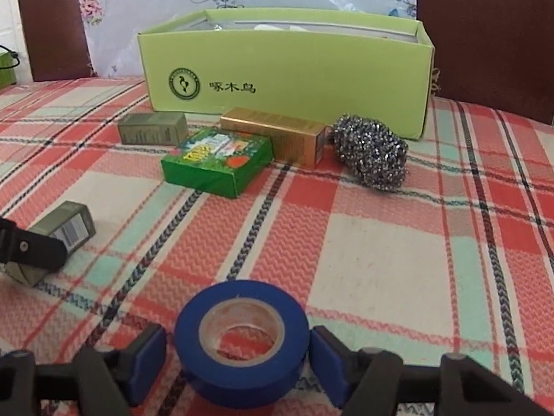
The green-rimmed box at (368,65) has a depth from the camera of 0.283 m.
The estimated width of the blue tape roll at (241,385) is 0.048 m.
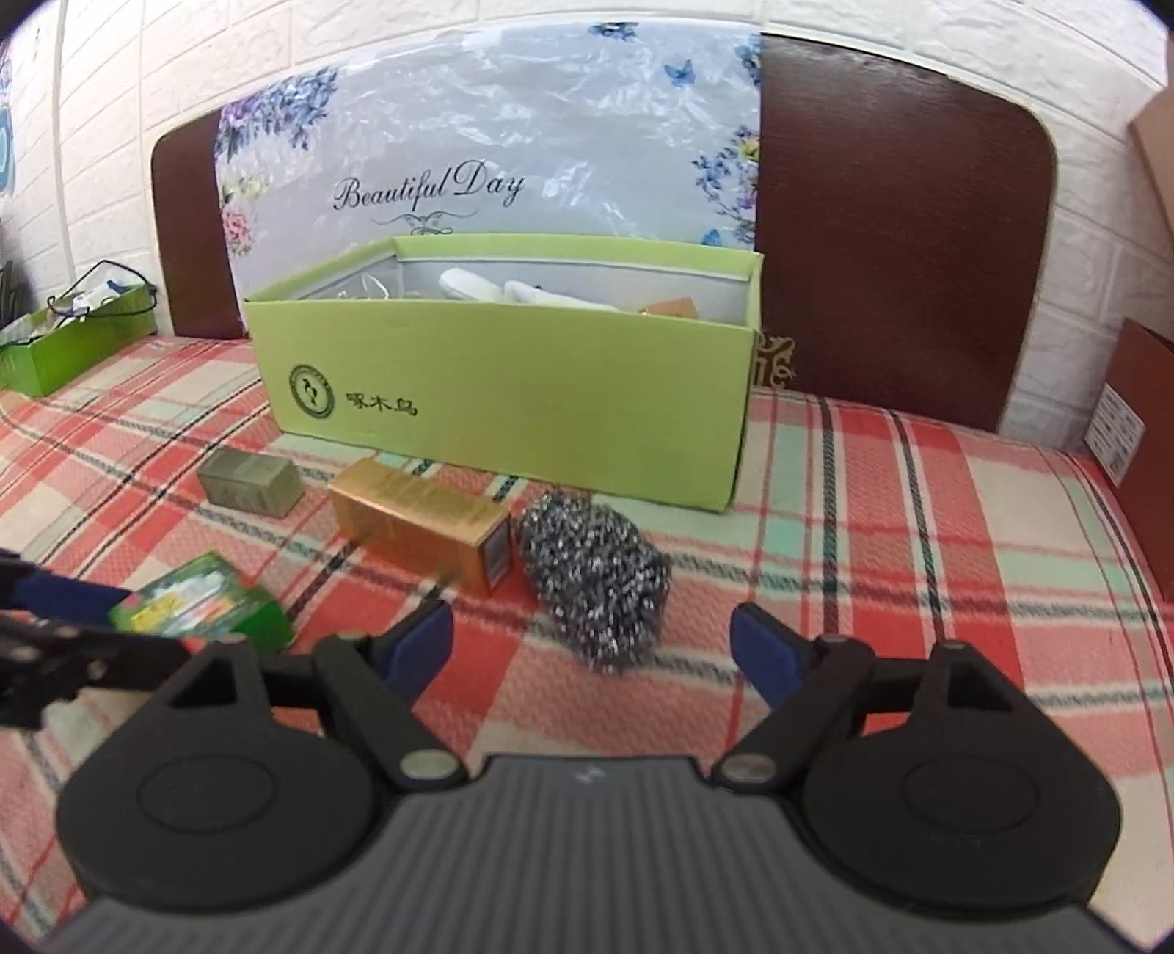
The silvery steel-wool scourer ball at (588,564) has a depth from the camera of 0.178 m.
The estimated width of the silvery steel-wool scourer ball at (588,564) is 0.042 m.
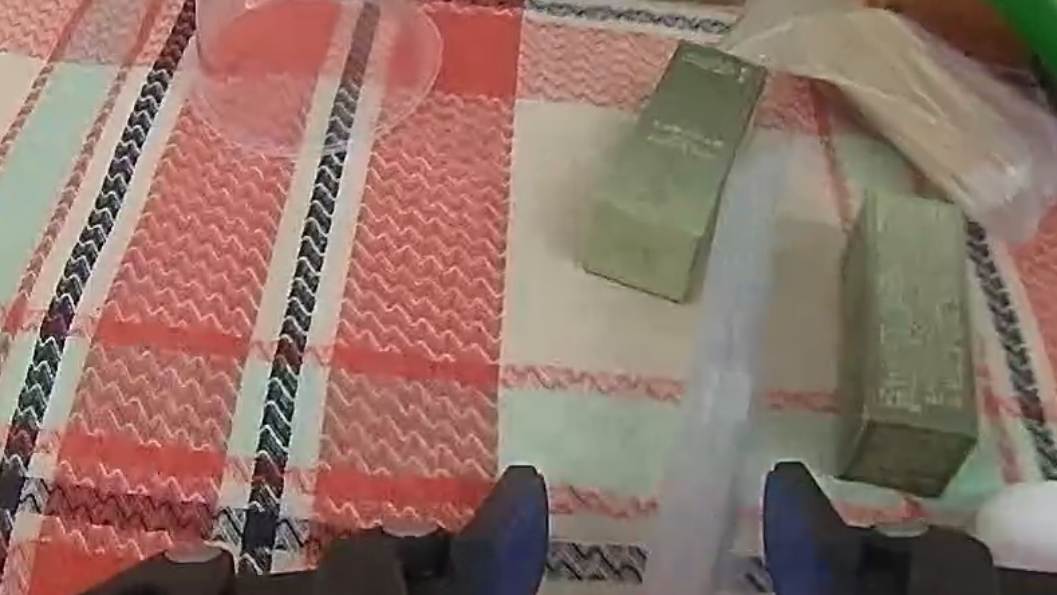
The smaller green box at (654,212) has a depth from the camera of 0.203 m.
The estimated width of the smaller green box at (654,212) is 0.025 m.
